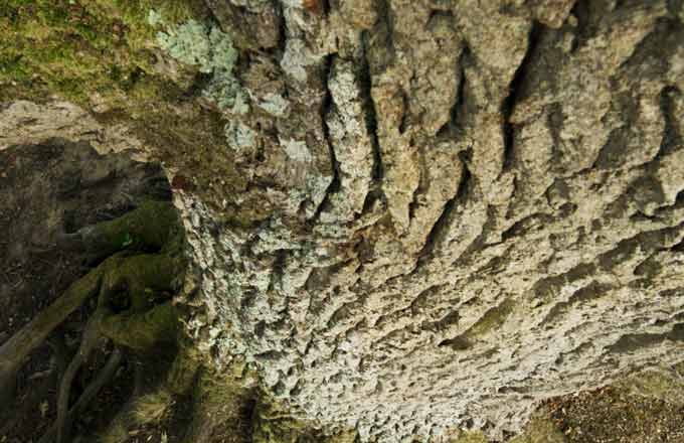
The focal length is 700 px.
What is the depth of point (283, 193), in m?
1.163
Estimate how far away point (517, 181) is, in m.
1.028
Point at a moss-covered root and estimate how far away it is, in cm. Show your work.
Pixel: (131, 232)
Edge pixels: (63, 245), (179, 223)
Span in pixels = √((179 − 63)² + (245 − 223)²) = 118 px
Real span ≈ 35.0 cm
Distance = focal length × real span / span in pixels = 700 × 35.0 / 118 = 207.6 cm
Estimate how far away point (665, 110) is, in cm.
90.6
